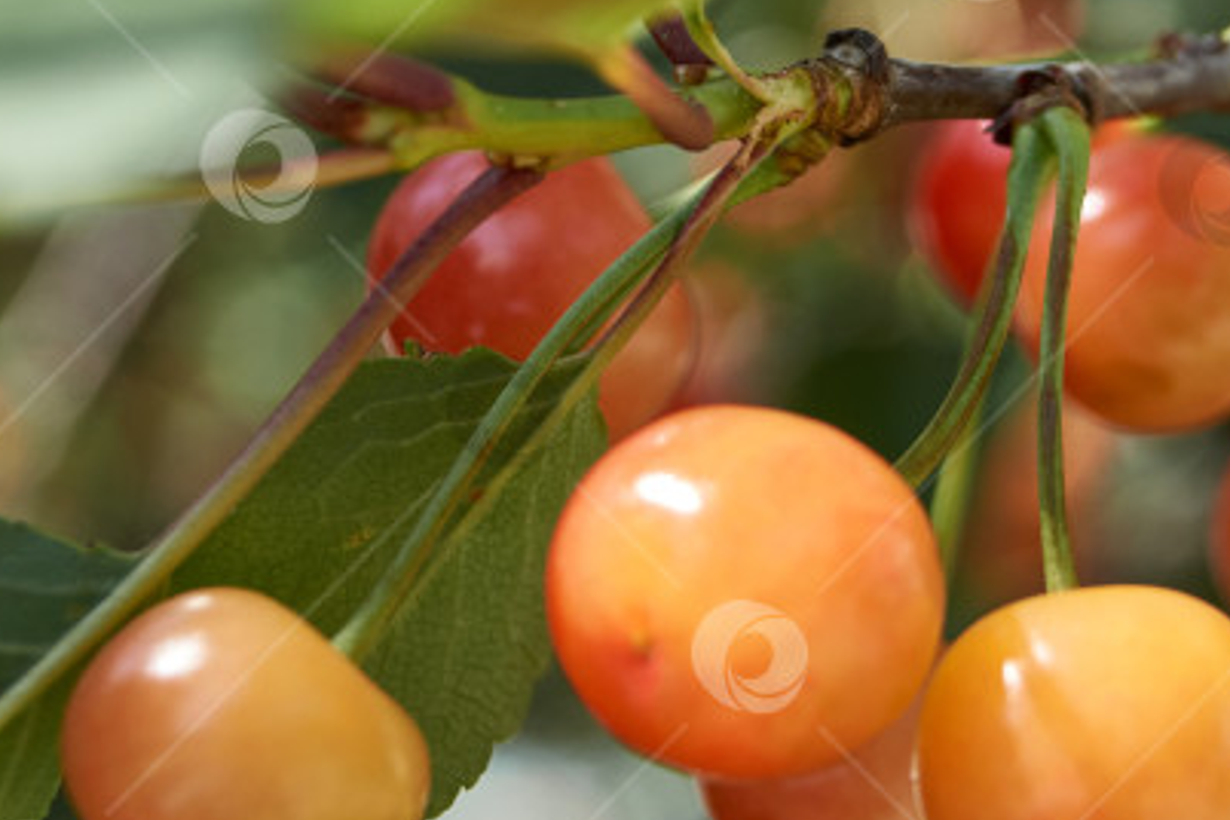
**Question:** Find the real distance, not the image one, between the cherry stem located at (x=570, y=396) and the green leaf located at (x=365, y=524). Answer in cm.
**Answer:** 1.4 centimeters

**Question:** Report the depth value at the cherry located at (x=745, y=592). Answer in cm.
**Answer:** 15.1 centimeters

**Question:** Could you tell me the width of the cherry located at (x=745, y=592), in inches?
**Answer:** 0.8 inches

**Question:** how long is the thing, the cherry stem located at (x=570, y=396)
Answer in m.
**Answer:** 0.034 meters

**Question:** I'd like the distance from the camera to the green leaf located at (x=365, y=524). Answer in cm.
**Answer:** 16.6 centimeters

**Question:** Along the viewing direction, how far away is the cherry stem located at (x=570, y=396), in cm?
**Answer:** 16.3 centimeters

